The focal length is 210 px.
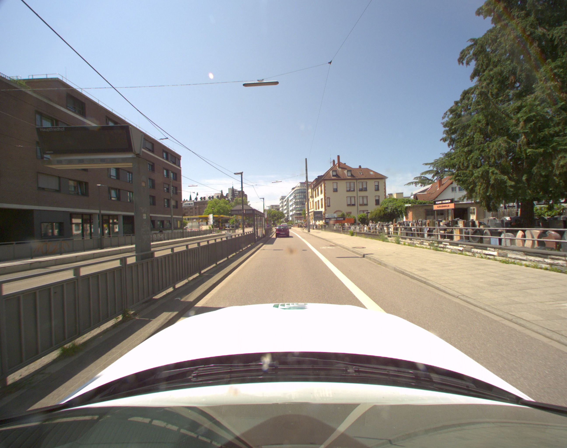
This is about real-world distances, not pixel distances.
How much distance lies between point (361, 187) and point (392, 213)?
16.8 metres

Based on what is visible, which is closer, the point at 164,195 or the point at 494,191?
the point at 494,191

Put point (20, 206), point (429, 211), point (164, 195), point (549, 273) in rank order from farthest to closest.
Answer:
1. point (164, 195)
2. point (429, 211)
3. point (20, 206)
4. point (549, 273)

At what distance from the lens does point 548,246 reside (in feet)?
21.5

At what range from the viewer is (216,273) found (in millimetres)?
6498

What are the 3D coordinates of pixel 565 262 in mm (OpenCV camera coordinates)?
(6514, 915, 4965)

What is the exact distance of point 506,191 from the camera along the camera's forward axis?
869cm

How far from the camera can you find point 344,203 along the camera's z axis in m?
49.0

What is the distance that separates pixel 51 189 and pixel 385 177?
5483 centimetres

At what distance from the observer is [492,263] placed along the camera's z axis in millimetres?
6450

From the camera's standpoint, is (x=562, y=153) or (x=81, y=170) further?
(x=562, y=153)

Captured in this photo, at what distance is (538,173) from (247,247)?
13676mm

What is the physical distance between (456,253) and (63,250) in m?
20.8

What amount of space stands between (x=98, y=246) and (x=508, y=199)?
78.6 feet

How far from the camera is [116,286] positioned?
10.3 feet

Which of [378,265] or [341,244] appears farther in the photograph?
[341,244]

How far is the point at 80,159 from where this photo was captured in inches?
154

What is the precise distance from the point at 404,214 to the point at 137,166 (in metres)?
34.6

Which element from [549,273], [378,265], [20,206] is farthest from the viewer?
[20,206]

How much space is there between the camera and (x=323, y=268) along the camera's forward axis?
24.1 feet

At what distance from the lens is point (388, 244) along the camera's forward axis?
12.5m

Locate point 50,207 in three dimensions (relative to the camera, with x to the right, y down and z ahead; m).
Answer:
(-23.39, -1.45, 20.97)

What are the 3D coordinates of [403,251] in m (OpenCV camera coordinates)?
(5.35, 1.30, 9.80)
